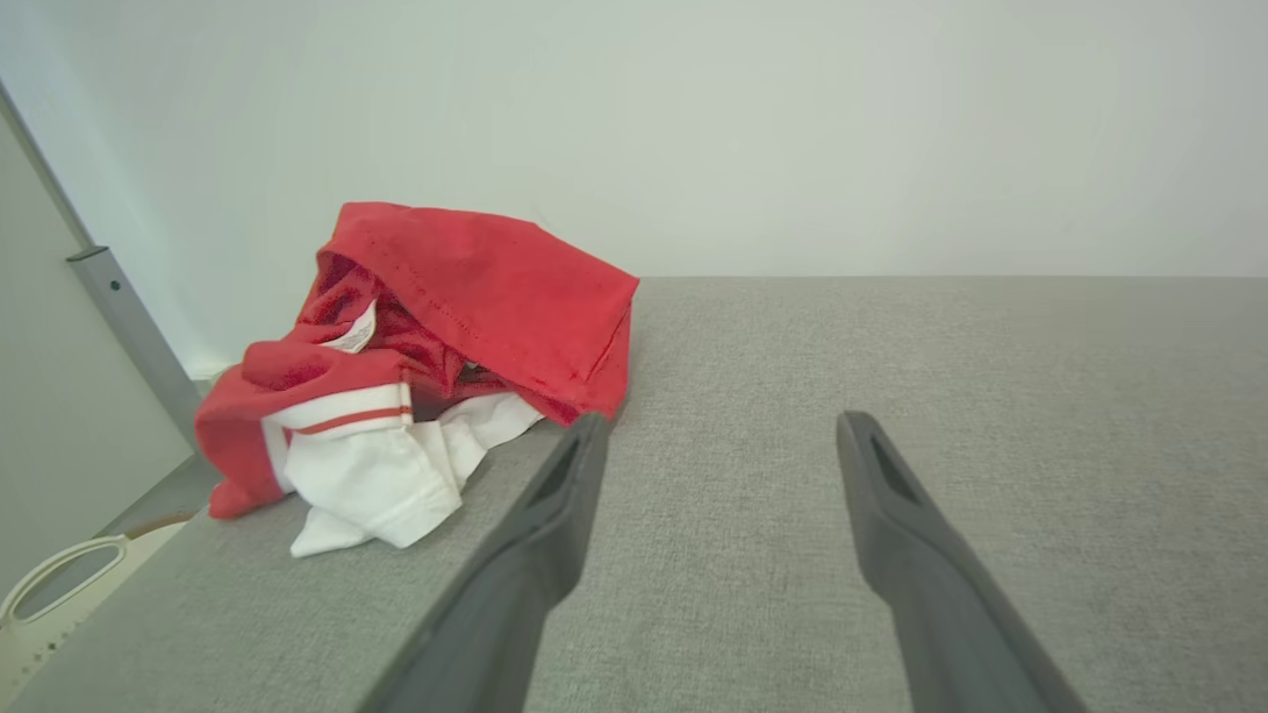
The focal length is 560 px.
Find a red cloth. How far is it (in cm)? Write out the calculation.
Position in the image: (489, 294)
Endpoints: (217, 380), (620, 272)
Span in the image = sqrt((620 - 217)**2 + (380 - 272)**2) = 417 px
Real span ~ 20.5 cm
Distance = focal length * real span / span in the image = 560 * 20.5 / 417 = 27.5 cm
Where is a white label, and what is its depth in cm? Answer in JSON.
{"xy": [356, 339], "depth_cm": 25.9}
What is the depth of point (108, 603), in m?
0.25
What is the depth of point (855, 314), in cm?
39.1
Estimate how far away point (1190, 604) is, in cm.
19.5
